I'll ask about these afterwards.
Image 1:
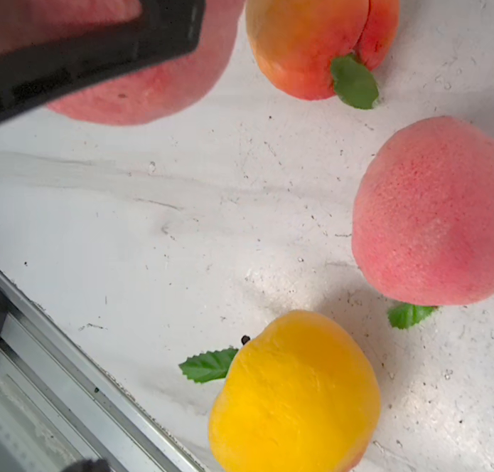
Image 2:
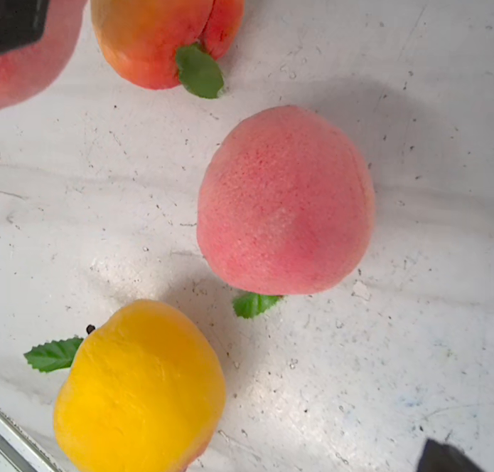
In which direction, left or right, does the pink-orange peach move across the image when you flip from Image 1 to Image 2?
Left
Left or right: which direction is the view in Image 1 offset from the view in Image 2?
Left
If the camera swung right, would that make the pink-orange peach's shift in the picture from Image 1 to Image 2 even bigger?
Yes
